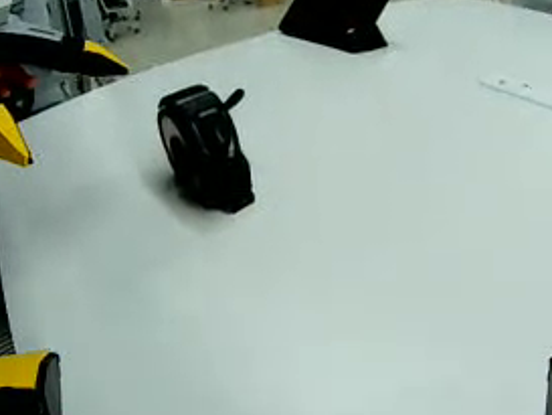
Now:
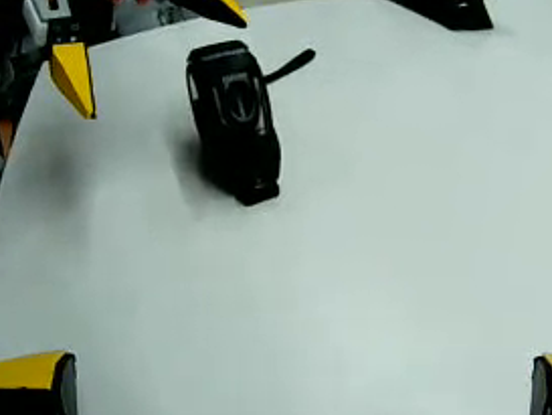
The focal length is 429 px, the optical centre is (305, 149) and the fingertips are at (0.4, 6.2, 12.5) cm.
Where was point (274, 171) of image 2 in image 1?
[248, 183]
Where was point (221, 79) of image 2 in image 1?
[197, 116]
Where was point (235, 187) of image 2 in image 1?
[219, 201]
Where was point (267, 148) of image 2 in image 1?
[239, 166]
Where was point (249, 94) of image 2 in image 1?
[223, 124]
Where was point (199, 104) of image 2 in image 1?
[178, 139]
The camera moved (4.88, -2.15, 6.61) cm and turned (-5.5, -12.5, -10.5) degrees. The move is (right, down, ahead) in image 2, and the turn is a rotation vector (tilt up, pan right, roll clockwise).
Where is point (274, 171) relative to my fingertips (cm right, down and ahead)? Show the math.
Same point in image 1: (248, 183)
Lens distortion: small
With the camera's turn undone = (248, 183) rotated by (5.5, 12.5, 10.5) degrees = (340, 139)
Shift in x = 340 - 274 = 66 px
Pixels from centre = 340 - 305 = 35 px
Depth = (focal length × move right - pixels from centre × move ahead) / shift = (429 × 4.88 - 35 × 6.61) / 66 = (2093.52 - 231.35) / 66 = 1862.17 / 66 = 28.2 cm
Right of the camera = (x - centre x) × depth / focal length = (274 - 305) × 28.2 / 429 = -2.0 cm
Down from the camera = (y - centre y) × depth / focal length = (171 - 149) × 28.2 / 429 = 1.4 cm
From the fingertips = (right, down, depth) - fingertips = (-2.0, 1.4, 28.2) - (0.4, 6.2, 12.5) = (-2.4, -4.8, 15.7) cm
Between the fingers? no
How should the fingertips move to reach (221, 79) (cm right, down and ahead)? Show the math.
Same point in image 1: (197, 116)
Lens distortion: small
With the camera's turn undone = (197, 116) rotated by (5.5, 12.5, 10.5) degrees = (303, 65)
Shift in x = 303 - 221 = 82 px
Pixels from centre = 303 - 305 = -2 px
Depth = (focal length × move right - pixels from centre × move ahead) / shift = (429 × 4.88 - (-2) × 6.61) / 82 = (2093.52 - (-13.22)) / 82 = 2106.74 / 82 = 25.7 cm
Right of the camera = (x - centre x) × depth / focal length = (221 - 305) × 25.7 / 429 = -5.0 cm
Down from the camera = (y - centre y) × depth / focal length = (79 - 149) × 25.7 / 429 = -4.2 cm
From the fingertips = (right, down, depth) - fingertips = (-5.0, -4.2, 25.7) - (0.4, 6.2, 12.5) = (-5.4, -10.4, 13.2) cm
Between the fingers? no
